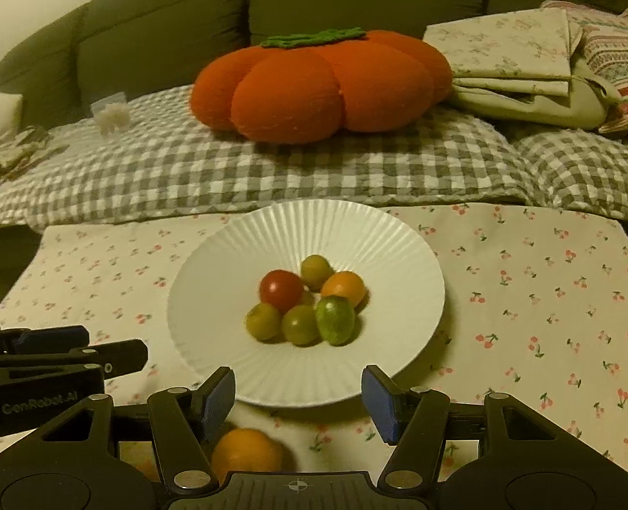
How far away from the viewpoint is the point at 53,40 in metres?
0.82

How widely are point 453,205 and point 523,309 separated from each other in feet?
0.44

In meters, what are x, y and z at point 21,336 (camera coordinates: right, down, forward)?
(-0.170, 0.043, 0.155)

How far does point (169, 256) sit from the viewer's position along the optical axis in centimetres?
37.2

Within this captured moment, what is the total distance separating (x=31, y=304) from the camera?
345mm

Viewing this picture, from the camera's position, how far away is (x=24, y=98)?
0.84m

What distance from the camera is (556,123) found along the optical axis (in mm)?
431

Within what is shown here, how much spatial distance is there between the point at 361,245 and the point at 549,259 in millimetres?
191

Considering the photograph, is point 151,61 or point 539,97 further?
point 151,61

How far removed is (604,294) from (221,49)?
914mm

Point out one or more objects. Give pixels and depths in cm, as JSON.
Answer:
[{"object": "orange fruit", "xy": [245, 451], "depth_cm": 17.8}, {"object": "white ribbed plate", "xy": [249, 263], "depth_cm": 31.9}, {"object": "orange pumpkin cushion", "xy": [323, 84], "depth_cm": 35.7}]

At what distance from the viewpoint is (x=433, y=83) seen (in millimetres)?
378

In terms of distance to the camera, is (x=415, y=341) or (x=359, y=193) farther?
(x=359, y=193)

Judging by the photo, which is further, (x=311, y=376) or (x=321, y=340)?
(x=321, y=340)

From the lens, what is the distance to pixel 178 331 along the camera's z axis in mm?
243

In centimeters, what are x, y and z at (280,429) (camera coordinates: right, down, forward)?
(-2.1, 11.5, 21.7)

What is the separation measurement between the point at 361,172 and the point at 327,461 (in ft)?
0.98

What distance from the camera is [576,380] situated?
206 millimetres
